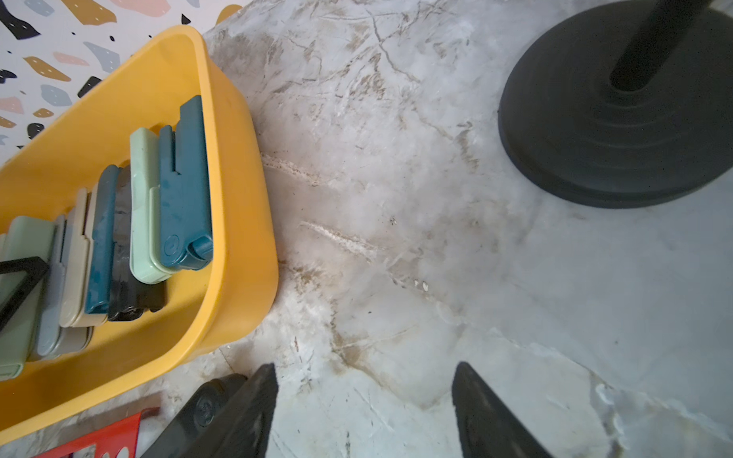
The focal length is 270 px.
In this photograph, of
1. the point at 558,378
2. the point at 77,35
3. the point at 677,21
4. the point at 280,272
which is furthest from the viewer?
the point at 77,35

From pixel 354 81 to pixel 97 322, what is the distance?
32.1 cm

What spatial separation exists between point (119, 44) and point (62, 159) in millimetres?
178

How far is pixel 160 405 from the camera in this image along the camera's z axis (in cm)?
21.8

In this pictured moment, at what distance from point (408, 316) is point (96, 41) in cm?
50.0

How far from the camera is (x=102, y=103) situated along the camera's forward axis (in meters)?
0.243

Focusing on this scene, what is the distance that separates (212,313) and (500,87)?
0.217m

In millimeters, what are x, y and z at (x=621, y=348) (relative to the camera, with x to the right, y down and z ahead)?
(123, 54, 130)

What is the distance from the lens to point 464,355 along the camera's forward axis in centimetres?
15.2

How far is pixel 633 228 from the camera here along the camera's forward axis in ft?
0.454

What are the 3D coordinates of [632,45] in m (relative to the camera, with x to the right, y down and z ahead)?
(0.121, -0.078, 0.120)

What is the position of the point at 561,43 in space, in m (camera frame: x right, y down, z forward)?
(0.115, -0.102, 0.157)

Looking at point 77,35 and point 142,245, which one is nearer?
point 142,245

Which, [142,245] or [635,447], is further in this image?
[142,245]

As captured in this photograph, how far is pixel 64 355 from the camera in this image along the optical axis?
0.891 feet

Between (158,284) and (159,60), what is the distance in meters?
0.182

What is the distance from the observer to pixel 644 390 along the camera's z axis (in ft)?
0.405

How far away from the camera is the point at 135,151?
25.0cm

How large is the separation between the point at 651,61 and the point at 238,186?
8.68 inches

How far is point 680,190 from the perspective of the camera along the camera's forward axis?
0.417ft

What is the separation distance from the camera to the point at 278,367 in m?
0.190

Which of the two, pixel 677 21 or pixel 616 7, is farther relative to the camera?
pixel 616 7

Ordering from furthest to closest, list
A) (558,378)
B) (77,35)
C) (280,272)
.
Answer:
(77,35), (280,272), (558,378)
